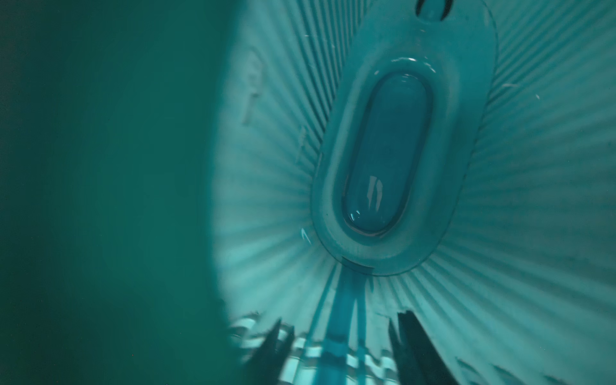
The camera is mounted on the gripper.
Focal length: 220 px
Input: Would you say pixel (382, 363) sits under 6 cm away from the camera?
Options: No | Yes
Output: No
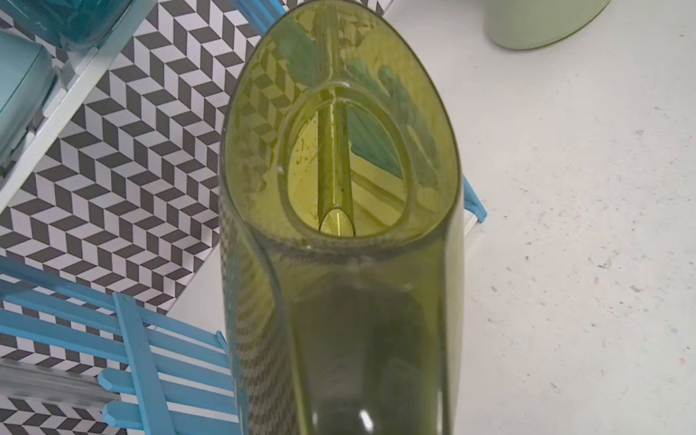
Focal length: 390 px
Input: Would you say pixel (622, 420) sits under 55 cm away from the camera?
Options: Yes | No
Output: Yes
